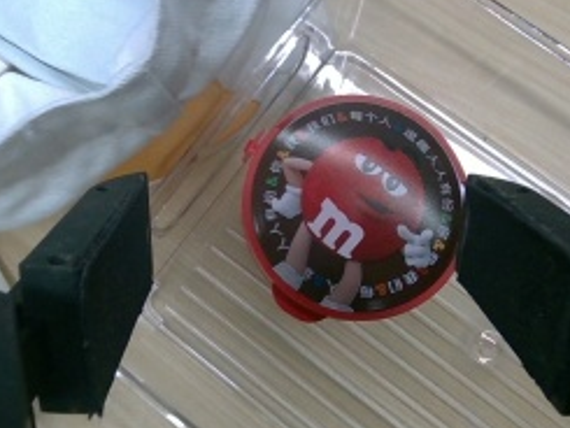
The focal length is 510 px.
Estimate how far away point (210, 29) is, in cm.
14.0
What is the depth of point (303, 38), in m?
0.180
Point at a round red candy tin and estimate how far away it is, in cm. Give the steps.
Pixel: (354, 177)
Edge pixels: (352, 96), (352, 319)
Size in pixels = 319 − 96 = 223 px
Actual size ≈ 6.3 cm
Depth = focal length × actual size / size in pixels = 510 × 6.3 / 223 = 14.4 cm
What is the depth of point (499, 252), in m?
0.090
